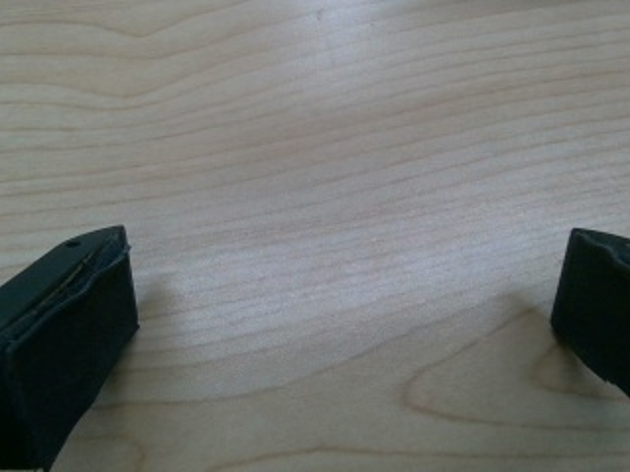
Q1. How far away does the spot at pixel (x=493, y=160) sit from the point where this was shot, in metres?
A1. 0.129 metres.

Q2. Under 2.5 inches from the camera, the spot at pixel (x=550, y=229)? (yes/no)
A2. No.

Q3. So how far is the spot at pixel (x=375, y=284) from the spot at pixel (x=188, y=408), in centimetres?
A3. 5.4 centimetres.

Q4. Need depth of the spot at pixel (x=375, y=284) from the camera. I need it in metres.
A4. 0.111 metres.

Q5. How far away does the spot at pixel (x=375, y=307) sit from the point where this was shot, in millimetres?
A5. 109 millimetres.

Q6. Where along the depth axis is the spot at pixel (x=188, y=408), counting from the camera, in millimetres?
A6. 97 millimetres.

